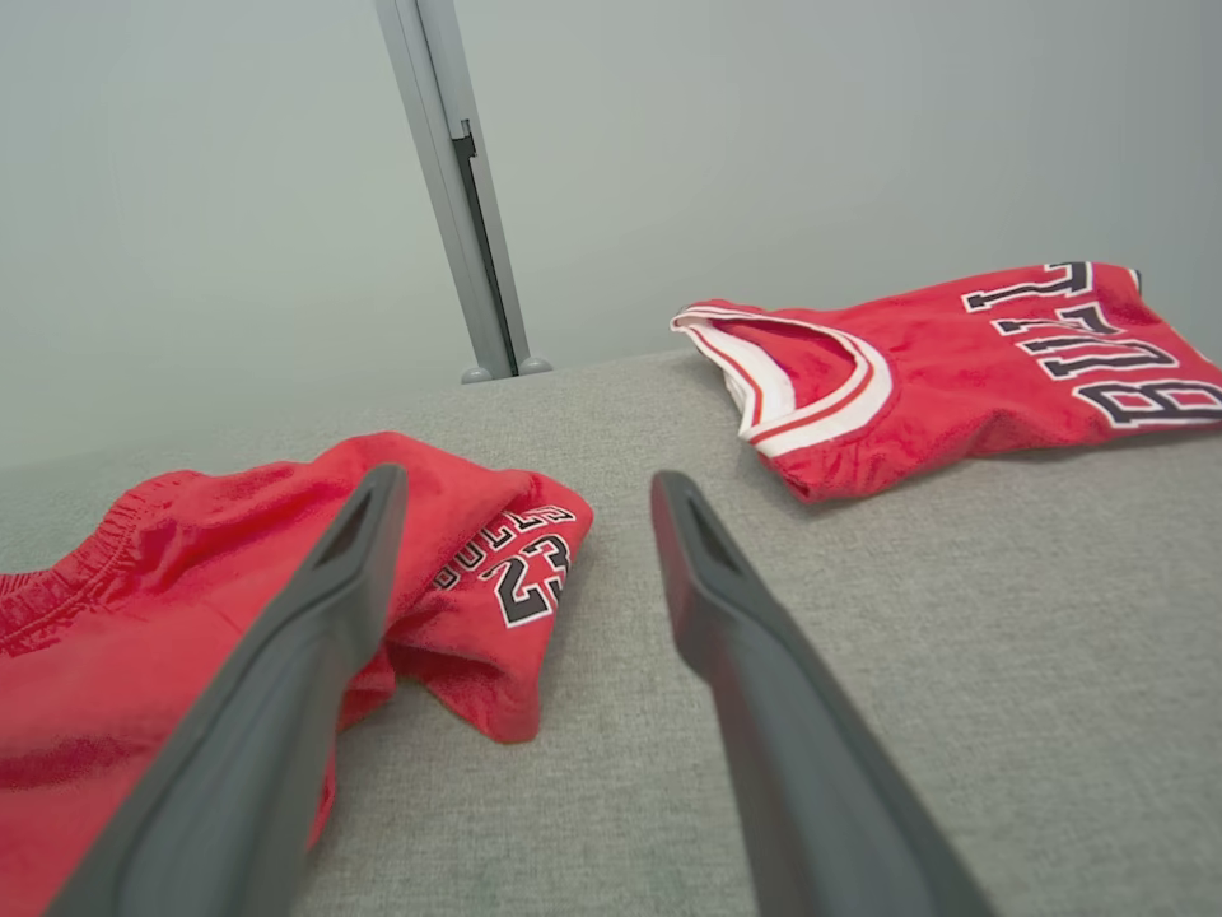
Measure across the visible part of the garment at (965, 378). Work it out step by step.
Actual size: about 20.7 cm
Edge pixels: (737, 404), (1197, 353)
Size in pixels = sqrt((1197 - 737)^2 + (404 - 353)^2) = 463 px
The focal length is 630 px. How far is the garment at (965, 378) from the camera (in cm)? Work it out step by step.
Depth = focal length * actual size / size in pixels = 630 * 20.7 / 463 = 28.2 cm
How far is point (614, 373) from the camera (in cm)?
41.1
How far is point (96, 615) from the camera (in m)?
0.23
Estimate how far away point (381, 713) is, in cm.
21.1
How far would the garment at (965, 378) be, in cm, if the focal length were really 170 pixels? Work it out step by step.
Depth = focal length * actual size / size in pixels = 170 * 20.7 / 463 = 7.6 cm
